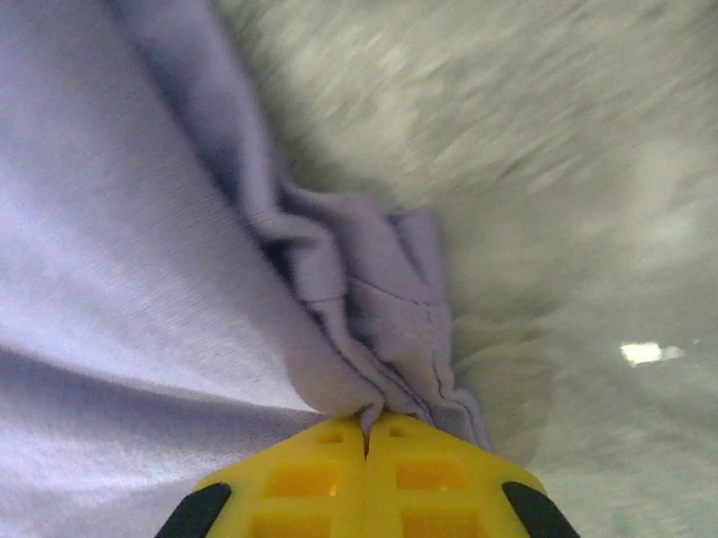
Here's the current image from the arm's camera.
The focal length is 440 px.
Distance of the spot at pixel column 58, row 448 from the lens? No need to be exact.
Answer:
11 cm.
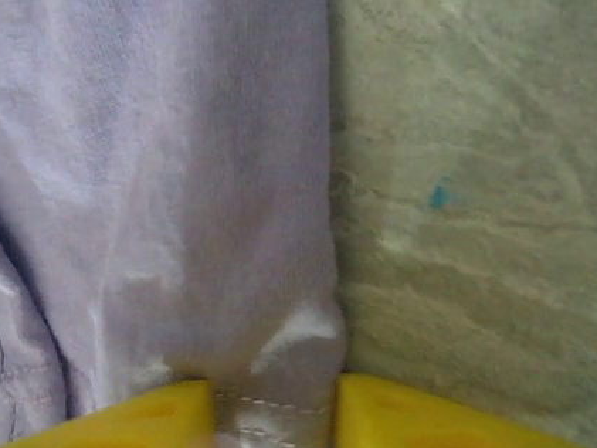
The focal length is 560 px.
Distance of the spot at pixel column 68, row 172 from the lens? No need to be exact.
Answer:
9 cm.
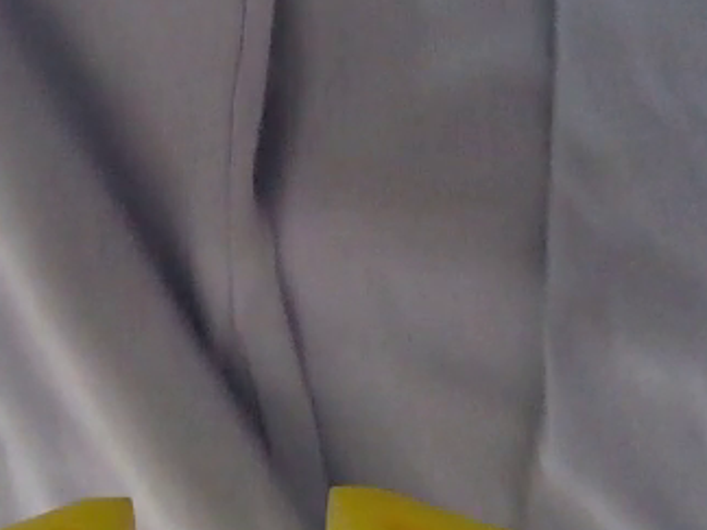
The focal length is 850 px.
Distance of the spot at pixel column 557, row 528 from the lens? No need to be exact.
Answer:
14 cm.
